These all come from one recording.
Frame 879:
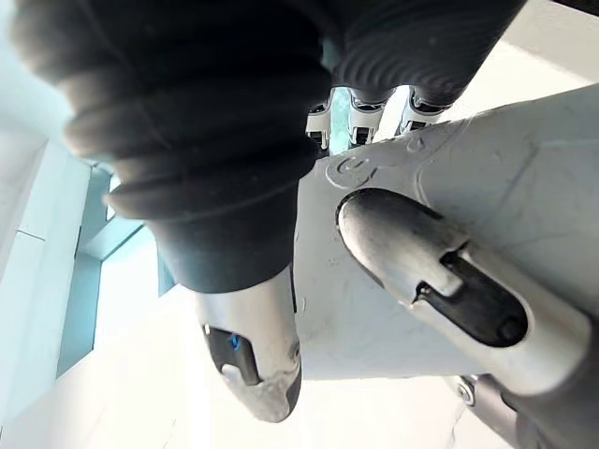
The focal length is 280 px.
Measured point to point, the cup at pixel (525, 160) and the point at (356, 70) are 2.1 inches apart.
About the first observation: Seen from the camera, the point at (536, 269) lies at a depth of 2.9 inches.
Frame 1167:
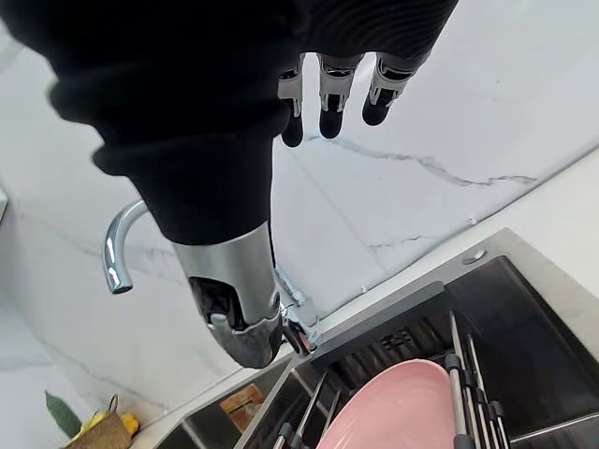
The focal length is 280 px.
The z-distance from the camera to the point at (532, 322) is 4.5 inches.
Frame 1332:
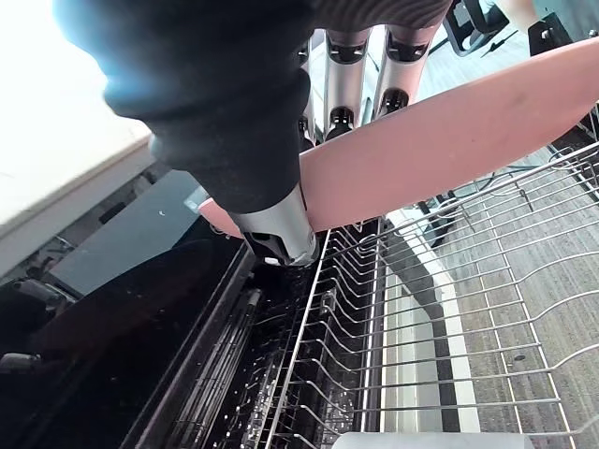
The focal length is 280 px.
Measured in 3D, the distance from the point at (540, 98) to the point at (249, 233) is 3.3 inches.
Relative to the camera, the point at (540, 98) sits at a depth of 2.9 inches.
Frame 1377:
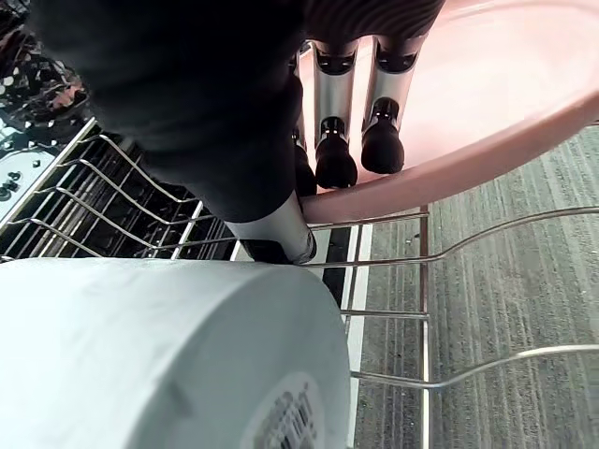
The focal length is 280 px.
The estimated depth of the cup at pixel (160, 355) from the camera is 1.9 inches.
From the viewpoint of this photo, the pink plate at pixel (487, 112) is 5.1 inches away.
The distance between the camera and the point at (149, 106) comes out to 1.9 inches.
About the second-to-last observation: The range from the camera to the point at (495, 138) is 3.2 inches.
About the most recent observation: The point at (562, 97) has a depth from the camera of 3.2 inches.
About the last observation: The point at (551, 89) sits 4.7 inches from the camera.
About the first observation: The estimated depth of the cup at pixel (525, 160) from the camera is 3.0 inches.
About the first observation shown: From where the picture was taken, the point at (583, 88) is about 3.0 inches away.
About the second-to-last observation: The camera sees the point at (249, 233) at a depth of 3.0 inches.
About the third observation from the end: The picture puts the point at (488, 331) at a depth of 5.5 inches.
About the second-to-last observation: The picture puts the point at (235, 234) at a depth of 3.5 inches.
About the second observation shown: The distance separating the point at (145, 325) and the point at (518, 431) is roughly 28.2 inches.
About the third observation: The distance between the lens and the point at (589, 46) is 2.7 inches.
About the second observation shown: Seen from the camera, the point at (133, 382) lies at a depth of 29.1 inches.
